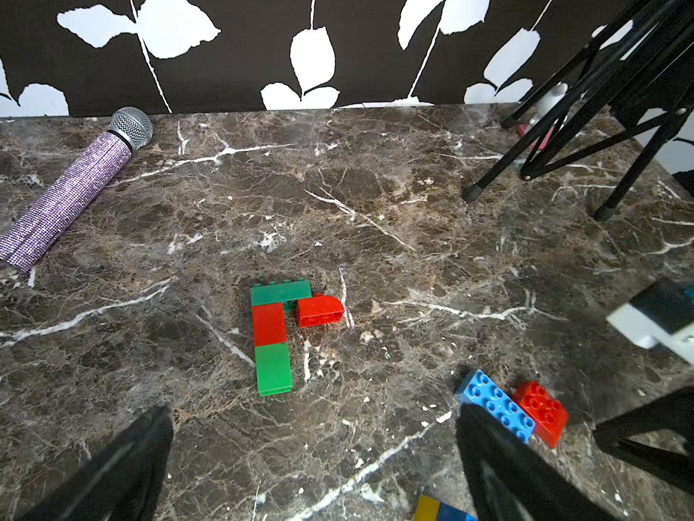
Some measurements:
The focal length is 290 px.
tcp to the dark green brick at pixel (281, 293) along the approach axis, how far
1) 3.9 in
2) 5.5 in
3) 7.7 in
3) 7.7 in
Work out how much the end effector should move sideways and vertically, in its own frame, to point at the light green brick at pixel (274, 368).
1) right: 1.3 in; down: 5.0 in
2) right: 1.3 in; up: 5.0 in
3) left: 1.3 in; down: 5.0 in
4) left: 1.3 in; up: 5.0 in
3) left: 1.3 in; down: 5.0 in
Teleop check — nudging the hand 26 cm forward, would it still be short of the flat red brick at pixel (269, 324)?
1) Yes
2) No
2) No
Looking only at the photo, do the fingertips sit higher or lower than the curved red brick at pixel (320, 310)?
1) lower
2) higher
1) lower
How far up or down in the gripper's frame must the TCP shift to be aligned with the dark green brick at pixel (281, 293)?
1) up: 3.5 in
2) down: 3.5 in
2) down: 3.5 in
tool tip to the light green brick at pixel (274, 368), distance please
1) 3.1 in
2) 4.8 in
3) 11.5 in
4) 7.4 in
4) 7.4 in
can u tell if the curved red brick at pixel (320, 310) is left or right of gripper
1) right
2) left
1) right
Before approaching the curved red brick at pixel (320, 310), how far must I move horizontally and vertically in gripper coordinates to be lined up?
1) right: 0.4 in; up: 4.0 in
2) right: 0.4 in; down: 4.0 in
2) right: 0.4 in; down: 4.0 in
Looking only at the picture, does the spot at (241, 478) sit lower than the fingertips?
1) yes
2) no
1) yes
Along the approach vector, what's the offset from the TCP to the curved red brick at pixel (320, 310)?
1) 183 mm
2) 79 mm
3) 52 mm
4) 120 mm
1) 183 mm
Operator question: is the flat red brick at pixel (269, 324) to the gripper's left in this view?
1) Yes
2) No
1) Yes
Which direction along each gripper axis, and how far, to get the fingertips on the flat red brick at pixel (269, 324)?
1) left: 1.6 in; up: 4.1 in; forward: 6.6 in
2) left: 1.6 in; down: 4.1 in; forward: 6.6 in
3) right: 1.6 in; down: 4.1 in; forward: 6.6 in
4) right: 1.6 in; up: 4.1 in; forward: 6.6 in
2) left: 1.6 in; down: 4.1 in; forward: 6.6 in
